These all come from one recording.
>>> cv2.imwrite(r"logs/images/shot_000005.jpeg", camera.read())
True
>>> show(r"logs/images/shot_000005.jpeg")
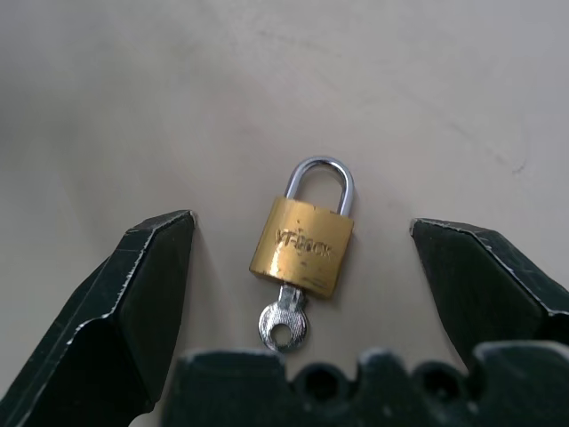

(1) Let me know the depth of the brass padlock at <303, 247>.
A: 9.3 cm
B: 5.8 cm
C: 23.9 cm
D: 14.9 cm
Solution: A: 9.3 cm
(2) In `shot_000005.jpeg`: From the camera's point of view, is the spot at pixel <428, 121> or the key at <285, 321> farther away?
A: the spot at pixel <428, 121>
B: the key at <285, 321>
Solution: A: the spot at pixel <428, 121>
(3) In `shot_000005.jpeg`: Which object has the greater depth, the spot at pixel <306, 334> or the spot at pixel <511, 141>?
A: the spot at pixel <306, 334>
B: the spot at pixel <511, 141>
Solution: B: the spot at pixel <511, 141>
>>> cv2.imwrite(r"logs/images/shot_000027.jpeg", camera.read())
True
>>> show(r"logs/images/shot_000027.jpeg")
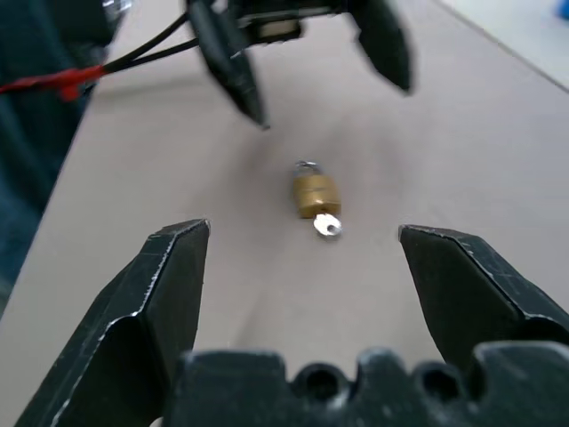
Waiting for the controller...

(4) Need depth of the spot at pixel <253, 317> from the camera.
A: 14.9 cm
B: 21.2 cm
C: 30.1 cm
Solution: A: 14.9 cm
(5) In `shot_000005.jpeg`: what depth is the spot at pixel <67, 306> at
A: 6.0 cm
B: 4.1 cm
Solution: A: 6.0 cm
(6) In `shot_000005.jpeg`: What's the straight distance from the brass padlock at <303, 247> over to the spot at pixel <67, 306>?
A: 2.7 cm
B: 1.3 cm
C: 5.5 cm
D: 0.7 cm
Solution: C: 5.5 cm
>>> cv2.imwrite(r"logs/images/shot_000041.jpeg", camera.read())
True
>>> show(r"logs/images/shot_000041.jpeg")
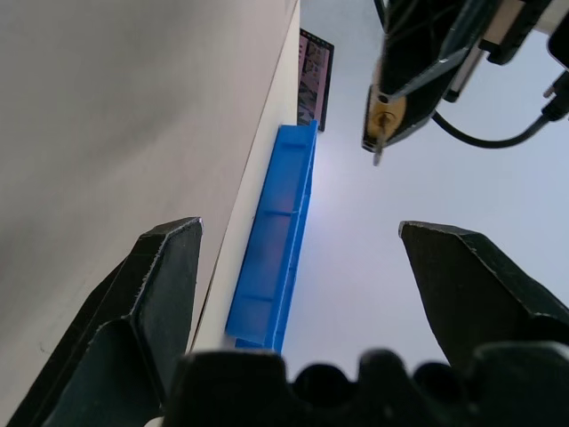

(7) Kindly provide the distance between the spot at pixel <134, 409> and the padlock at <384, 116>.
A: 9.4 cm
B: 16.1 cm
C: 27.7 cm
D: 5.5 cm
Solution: A: 9.4 cm
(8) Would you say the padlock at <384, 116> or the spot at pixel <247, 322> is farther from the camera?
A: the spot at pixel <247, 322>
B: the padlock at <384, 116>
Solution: A: the spot at pixel <247, 322>
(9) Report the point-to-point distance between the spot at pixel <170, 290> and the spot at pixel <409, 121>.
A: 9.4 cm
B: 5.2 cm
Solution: A: 9.4 cm
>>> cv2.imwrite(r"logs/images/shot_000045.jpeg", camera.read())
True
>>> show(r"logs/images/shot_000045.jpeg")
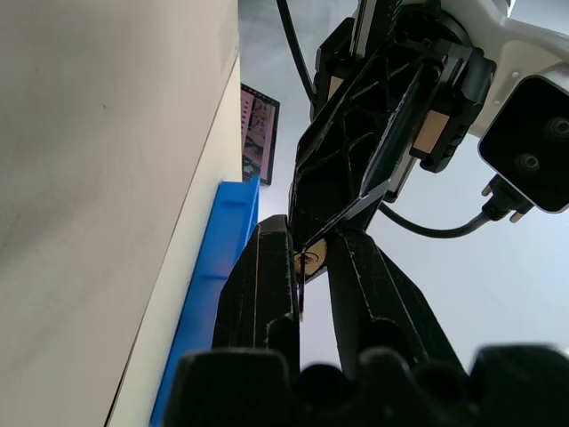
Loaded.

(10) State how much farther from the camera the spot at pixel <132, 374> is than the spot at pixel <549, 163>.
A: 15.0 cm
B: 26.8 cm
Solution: A: 15.0 cm
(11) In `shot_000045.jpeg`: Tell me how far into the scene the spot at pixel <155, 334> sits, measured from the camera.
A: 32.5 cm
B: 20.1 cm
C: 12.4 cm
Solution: A: 32.5 cm
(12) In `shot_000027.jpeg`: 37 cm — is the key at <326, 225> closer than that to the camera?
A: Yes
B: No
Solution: A: Yes
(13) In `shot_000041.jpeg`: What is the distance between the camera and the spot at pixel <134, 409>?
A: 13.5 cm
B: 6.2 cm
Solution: B: 6.2 cm
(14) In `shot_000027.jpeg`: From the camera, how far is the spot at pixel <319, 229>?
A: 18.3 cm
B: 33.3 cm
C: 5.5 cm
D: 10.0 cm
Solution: A: 18.3 cm
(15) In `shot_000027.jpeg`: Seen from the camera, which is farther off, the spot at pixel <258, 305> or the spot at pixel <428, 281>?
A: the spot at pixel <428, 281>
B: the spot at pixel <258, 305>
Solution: B: the spot at pixel <258, 305>
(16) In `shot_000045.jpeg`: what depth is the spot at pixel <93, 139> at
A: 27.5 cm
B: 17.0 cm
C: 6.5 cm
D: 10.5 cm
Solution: B: 17.0 cm
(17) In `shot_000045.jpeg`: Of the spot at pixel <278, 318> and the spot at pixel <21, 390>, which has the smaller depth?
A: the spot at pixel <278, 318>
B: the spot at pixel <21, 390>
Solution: A: the spot at pixel <278, 318>
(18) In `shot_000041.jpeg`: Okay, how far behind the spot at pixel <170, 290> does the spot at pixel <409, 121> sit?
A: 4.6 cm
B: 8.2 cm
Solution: A: 4.6 cm
